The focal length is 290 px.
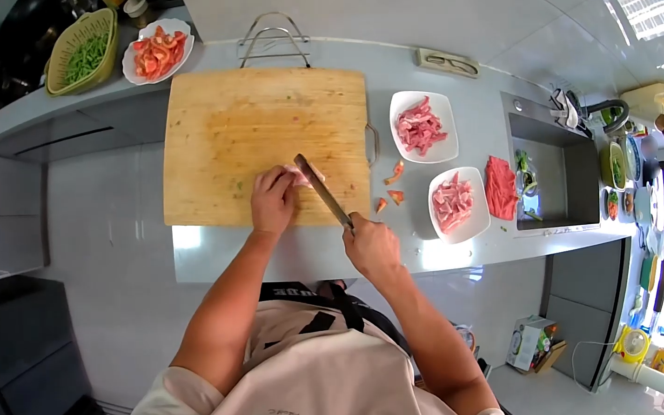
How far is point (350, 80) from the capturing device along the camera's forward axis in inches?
24.33

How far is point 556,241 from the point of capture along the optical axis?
1.57m

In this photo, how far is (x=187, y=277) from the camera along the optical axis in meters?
0.57

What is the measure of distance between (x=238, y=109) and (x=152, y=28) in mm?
367

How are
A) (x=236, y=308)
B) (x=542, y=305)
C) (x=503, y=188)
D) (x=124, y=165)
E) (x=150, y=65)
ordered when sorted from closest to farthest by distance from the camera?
(x=236, y=308), (x=150, y=65), (x=503, y=188), (x=124, y=165), (x=542, y=305)

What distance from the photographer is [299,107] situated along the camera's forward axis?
0.59m

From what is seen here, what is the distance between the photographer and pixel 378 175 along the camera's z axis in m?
0.64

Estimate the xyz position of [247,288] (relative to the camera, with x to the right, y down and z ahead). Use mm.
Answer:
(-127, 122, 409)

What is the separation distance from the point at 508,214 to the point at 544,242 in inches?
57.51

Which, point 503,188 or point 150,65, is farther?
point 503,188

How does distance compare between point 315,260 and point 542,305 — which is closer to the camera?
point 315,260

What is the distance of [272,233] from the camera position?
520mm

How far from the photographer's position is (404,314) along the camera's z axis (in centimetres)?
40.5

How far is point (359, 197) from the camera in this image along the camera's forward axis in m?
0.62

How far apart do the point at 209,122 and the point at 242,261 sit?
0.32 metres

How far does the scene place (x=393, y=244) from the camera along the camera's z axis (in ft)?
1.55

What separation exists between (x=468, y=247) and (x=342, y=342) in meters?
2.21

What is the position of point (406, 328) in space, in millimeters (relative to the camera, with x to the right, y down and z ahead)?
(119, 188, 408)

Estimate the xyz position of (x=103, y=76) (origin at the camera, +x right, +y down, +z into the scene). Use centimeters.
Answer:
(-56.5, -34.4, 48.9)

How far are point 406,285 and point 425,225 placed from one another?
0.28 m

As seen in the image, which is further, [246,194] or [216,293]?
[246,194]

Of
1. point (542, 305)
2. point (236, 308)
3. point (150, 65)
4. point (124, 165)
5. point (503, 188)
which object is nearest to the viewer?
point (236, 308)

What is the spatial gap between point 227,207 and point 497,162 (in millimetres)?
707
